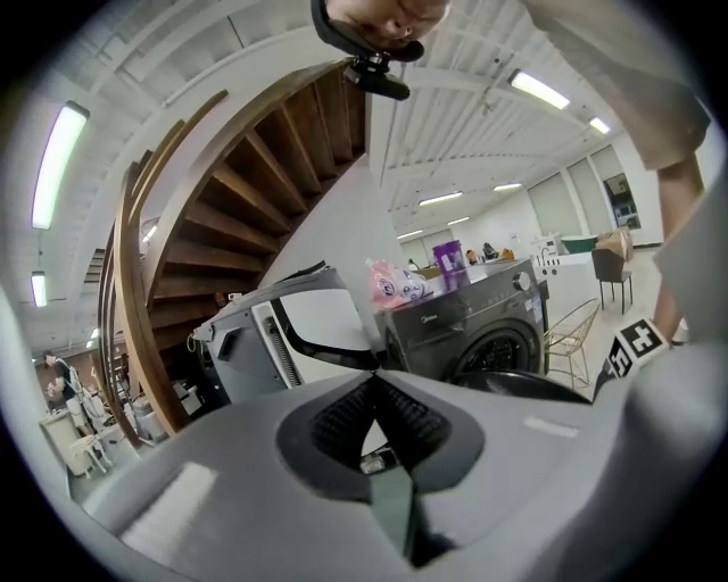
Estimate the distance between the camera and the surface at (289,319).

0.58 m

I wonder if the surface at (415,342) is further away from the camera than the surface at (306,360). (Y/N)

N

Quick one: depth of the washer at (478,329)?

0.48 m

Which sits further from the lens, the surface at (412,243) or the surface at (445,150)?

The surface at (412,243)

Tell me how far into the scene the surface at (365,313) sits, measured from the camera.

1.93 m

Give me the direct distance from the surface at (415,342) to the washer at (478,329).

0.21 m

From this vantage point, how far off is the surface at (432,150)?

2.09 m

